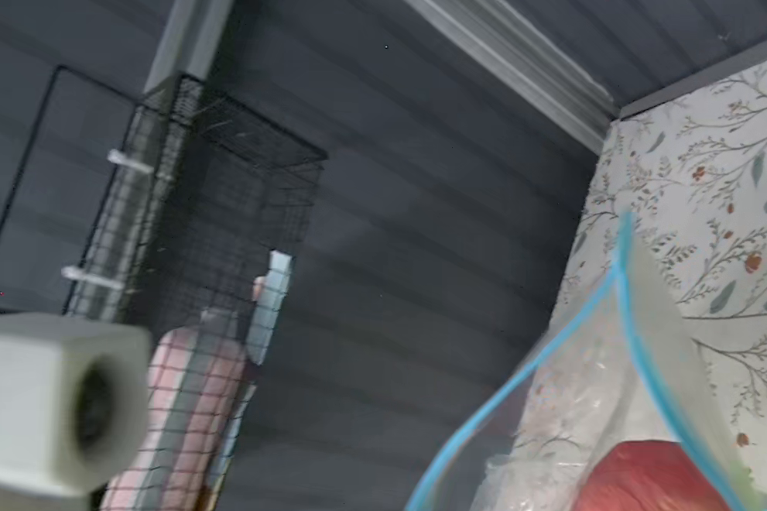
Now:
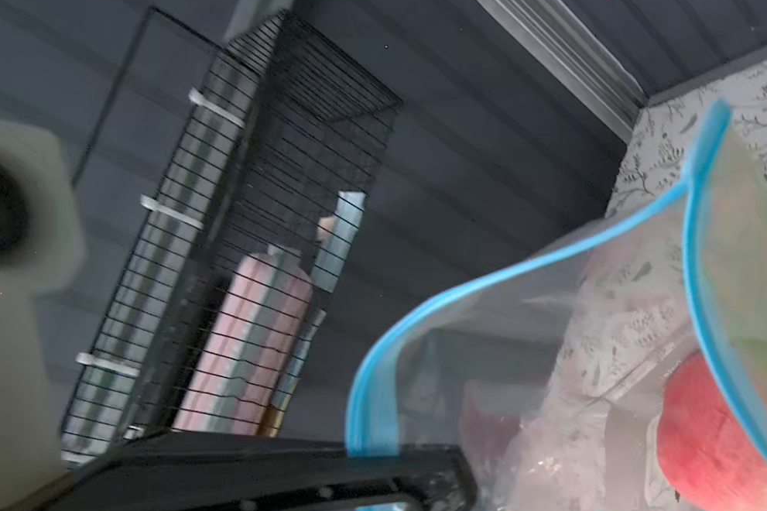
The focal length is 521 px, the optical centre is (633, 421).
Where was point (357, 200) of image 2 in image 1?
[283, 264]
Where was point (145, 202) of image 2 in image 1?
[70, 273]
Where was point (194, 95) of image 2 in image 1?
[115, 155]
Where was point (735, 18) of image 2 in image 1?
[700, 27]
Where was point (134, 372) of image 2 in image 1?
hidden
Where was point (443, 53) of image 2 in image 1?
[392, 79]
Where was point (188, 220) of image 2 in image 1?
[118, 286]
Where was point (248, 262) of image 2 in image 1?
[160, 347]
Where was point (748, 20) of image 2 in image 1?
[714, 28]
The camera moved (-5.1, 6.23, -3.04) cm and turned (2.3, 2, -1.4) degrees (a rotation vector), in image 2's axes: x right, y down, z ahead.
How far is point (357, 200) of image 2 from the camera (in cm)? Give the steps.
Same point in image 1: (283, 264)
Lens distortion: small, but non-square pixels can throw off triangulation
Depth by eye ≈ 39.9 cm
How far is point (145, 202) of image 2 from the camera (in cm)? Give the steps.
Same point in image 1: (70, 273)
Lens distortion: small, but non-square pixels can throw off triangulation
Depth by eye ≈ 41.5 cm
